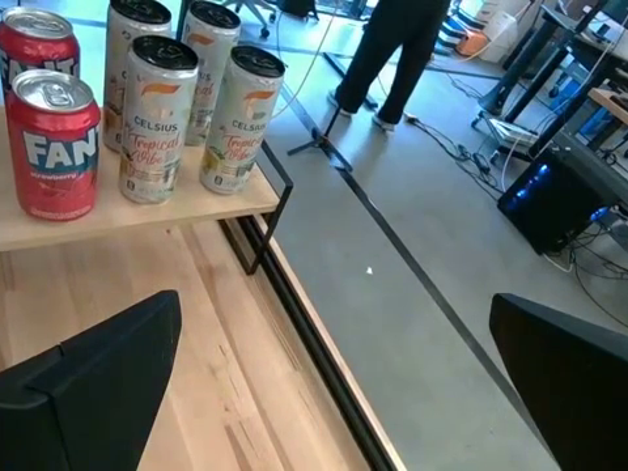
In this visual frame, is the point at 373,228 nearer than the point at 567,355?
No

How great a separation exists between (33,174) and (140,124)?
94 mm

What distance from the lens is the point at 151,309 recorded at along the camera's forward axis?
91 mm

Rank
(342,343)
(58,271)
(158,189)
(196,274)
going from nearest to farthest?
(158,189), (58,271), (196,274), (342,343)

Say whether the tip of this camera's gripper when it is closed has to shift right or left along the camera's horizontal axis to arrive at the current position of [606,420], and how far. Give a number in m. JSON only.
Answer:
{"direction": "right", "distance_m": 0.043}

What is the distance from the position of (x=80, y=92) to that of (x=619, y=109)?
109.67 inches

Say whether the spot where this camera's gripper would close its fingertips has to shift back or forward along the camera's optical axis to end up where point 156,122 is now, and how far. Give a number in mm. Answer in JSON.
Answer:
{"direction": "forward", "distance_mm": 255}

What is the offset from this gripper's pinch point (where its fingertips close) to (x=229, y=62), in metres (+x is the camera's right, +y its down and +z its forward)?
(-0.087, -0.180, 0.284)

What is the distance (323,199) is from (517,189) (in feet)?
4.589

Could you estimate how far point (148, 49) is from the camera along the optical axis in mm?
343

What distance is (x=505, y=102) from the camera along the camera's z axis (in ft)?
13.601

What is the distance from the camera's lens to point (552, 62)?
3.525 meters

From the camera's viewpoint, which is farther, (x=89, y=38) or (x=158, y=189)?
(x=89, y=38)

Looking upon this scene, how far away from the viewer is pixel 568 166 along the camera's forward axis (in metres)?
2.511

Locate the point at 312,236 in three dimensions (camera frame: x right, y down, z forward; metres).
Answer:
(-0.010, 0.003, 2.028)

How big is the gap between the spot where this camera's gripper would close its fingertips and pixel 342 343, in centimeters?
161.9

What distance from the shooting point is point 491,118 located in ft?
11.817

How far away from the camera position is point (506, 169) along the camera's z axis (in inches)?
132.77

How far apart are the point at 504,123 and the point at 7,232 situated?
151.03 inches

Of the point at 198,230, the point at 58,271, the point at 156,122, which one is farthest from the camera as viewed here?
the point at 198,230

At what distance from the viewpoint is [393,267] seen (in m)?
2.090

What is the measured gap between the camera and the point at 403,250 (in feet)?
7.246

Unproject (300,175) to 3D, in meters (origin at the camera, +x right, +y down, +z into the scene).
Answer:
(-0.076, -0.325, 2.321)

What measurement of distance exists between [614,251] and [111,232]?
355.1cm

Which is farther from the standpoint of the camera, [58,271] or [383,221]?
[383,221]

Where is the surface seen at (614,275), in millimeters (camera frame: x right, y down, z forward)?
(2019, 269, 2866)

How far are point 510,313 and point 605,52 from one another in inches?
131.49
